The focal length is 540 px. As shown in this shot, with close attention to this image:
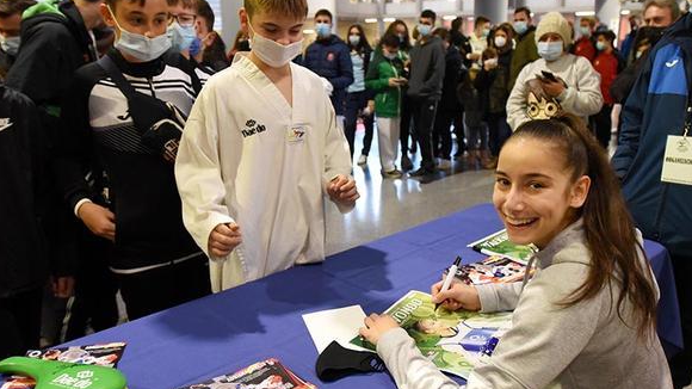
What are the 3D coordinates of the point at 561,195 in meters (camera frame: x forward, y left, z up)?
(1.03, -0.42, 0.00)

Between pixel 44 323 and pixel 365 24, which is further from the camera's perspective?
pixel 365 24

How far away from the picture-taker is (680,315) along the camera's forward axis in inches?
75.9

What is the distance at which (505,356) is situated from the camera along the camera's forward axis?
0.94 metres

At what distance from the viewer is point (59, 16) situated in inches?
88.1

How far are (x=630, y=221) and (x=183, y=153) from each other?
3.73 ft

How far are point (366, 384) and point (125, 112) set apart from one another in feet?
3.77

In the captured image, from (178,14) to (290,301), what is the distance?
206cm

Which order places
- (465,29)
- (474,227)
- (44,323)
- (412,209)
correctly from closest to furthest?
(474,227) → (44,323) → (412,209) → (465,29)

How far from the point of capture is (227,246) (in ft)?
4.60

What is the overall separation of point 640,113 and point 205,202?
5.41 ft

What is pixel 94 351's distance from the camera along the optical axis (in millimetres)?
1225

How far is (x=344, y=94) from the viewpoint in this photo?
19.4ft

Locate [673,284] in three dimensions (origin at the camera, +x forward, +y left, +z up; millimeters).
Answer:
(1797, -1113, -306)

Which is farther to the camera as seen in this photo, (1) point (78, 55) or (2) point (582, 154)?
(1) point (78, 55)

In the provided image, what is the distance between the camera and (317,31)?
5.73m

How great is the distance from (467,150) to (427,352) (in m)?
6.42

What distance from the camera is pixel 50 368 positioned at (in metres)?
1.08

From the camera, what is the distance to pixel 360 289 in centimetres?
154

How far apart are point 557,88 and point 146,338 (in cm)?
289

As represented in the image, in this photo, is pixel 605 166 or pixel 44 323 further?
pixel 44 323

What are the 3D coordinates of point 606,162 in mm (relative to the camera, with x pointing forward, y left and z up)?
(1061, -520, 63)

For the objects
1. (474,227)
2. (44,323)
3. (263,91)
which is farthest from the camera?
(44,323)
